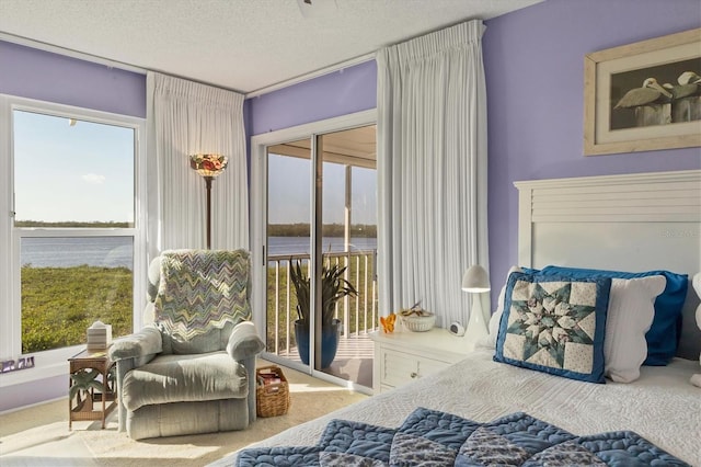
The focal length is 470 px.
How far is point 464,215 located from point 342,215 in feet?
3.87

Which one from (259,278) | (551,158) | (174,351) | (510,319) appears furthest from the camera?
(259,278)

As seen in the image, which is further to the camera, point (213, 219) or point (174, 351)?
point (213, 219)

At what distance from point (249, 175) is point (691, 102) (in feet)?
11.2

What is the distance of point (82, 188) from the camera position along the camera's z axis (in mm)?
3531

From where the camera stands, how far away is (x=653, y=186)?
2.15 metres

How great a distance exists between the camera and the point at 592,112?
2369 millimetres

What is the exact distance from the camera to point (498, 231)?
275cm

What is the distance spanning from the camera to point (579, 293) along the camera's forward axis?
6.06 ft

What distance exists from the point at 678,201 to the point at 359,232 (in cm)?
205

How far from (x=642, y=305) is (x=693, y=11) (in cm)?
136

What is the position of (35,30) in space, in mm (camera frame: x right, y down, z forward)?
(-1974, -1274, 2932)

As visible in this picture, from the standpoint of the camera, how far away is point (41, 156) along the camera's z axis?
3330 millimetres

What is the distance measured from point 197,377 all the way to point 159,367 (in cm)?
23

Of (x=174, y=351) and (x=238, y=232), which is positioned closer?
(x=174, y=351)

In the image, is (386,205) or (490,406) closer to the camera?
(490,406)

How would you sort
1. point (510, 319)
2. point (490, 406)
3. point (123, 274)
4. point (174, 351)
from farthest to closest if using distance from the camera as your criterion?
point (123, 274)
point (174, 351)
point (510, 319)
point (490, 406)

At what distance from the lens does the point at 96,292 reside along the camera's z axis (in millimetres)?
3604

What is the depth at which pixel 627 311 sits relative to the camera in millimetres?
1820

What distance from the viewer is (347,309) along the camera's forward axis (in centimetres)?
378

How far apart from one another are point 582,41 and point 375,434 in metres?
2.23

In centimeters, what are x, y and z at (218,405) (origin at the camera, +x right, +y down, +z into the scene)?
(-78, 101, 275)

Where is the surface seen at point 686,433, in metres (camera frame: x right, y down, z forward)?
(0.95, 0.56, 1.32)
